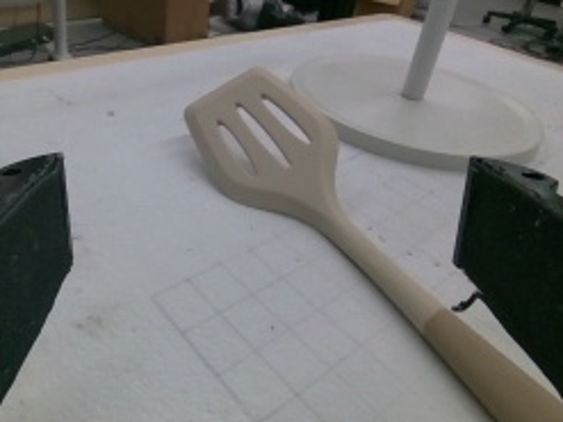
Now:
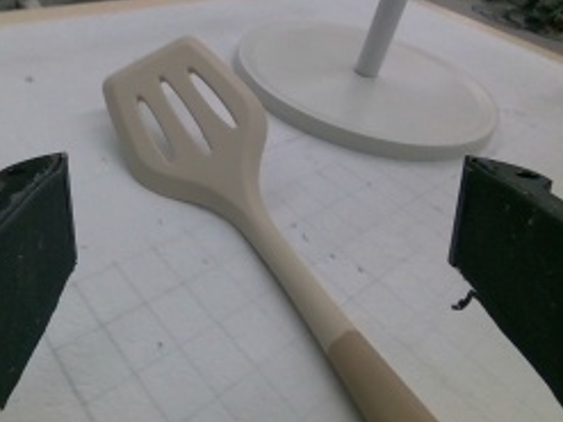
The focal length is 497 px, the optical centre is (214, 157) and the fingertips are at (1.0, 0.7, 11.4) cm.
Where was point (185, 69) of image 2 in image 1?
[258, 96]
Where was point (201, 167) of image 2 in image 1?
[282, 179]
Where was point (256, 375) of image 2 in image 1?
[361, 350]
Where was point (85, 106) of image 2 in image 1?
[165, 133]
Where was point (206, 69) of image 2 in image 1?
[277, 95]
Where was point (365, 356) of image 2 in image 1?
[459, 331]
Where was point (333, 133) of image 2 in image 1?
[390, 149]
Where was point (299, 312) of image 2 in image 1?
[389, 299]
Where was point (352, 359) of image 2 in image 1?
[446, 334]
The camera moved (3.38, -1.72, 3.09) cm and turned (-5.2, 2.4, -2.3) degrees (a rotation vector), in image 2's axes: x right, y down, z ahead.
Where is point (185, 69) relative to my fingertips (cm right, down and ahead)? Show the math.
Match in image 1: (258, 96)
Lens distortion: small
Without the rotation = (258, 96) rotated by (5.2, -2.4, 2.3) degrees = (241, 51)
Shift in x = 241 - 185 = 56 px
Pixels from centre = 241 - 214 = 27 px
Depth = (focal length × move right - pixels from centre × move ahead) / shift = (497 × 3.38 - 27 × 3.09) / 56 = (1679.86 - 83.43) / 56 = 1596.43 / 56 = 28.5 cm
Right of the camera = (x - centre x) × depth / focal length = (185 - 214) × 28.5 / 497 = -1.7 cm
Down from the camera = (y - centre y) × depth / focal length = (69 - 157) × 28.5 / 497 = -5.0 cm
Offset = (right, down, depth) - fingertips = (-1.7, -5.0, 28.5) - (1.0, 0.7, 11.4) = (-2.7, -5.7, 17.1) cm
Between the fingers? no
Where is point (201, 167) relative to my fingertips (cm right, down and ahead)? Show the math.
Match in image 1: (282, 179)
Lens distortion: small
Without the rotation = (282, 179) rotated by (5.2, -2.4, 2.3) degrees = (261, 136)
Shift in x = 261 - 201 = 60 px
Pixels from centre = 261 - 214 = 47 px
Depth = (focal length × move right - pixels from centre × move ahead) / shift = (497 × 3.38 - 47 × 3.09) / 60 = (1679.86 - 145.23) / 60 = 1534.63 / 60 = 25.6 cm
Right of the camera = (x - centre x) × depth / focal length = (201 - 214) × 25.6 / 497 = -0.7 cm
Down from the camera = (y - centre y) × depth / focal length = (167 - 157) × 25.6 / 497 = 0.5 cm
Offset = (right, down, depth) - fingertips = (-0.7, 0.5, 25.6) - (1.0, 0.7, 11.4) = (-1.7, -0.2, 14.2) cm
Between the fingers? no
